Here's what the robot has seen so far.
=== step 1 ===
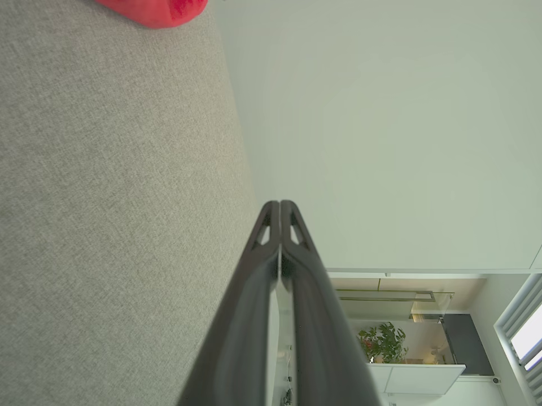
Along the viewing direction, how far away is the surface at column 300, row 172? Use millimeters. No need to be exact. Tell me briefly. Estimated at 807 mm.
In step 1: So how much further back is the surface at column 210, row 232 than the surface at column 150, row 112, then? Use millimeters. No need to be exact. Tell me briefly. The surface at column 210, row 232 sits 89 mm further back.
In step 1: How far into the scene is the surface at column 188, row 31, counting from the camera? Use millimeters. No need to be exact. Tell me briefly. Looks like 249 mm.
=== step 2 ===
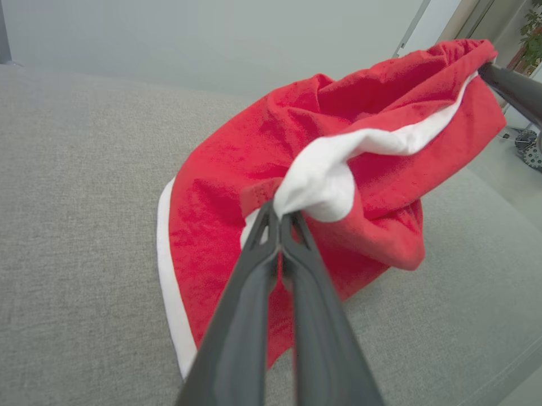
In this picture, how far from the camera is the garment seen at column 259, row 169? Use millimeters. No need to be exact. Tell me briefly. About 219 mm from the camera.
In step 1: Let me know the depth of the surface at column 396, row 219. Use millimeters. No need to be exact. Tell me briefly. I'd estimate 859 mm.
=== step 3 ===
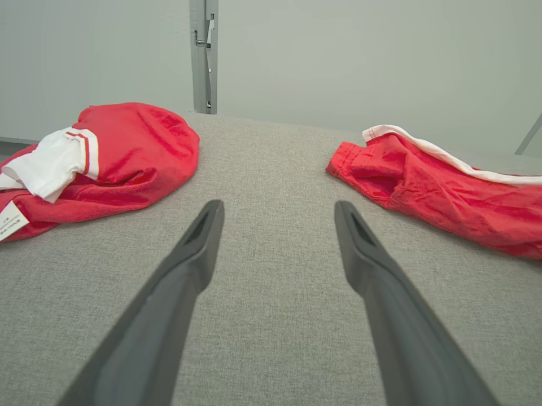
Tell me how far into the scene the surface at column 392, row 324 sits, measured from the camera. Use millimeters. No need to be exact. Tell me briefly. The depth is 62 mm.
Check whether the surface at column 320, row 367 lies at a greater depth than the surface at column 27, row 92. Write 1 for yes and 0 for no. 0
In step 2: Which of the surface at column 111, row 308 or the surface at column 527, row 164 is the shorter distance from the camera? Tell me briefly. The surface at column 111, row 308 sits closer.
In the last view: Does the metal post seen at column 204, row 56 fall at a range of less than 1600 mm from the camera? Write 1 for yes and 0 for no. 1
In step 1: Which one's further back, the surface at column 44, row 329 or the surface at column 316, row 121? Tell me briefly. The surface at column 316, row 121 is further away.
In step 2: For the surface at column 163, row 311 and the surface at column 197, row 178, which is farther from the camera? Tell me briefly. The surface at column 197, row 178 lies farther out.
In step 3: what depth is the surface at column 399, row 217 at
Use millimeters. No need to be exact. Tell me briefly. 293 mm, roughly.
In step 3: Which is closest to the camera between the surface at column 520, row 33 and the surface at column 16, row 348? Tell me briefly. Closer: the surface at column 16, row 348
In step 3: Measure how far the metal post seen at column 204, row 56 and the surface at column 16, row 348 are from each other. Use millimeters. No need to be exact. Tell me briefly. They're about 678 mm apart.
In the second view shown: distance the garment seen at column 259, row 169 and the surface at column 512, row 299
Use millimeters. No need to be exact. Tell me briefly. They're about 330 mm apart.
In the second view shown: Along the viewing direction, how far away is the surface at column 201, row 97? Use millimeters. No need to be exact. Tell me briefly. It's about 379 mm away.
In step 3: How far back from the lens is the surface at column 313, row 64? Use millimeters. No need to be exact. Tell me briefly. Around 679 mm.
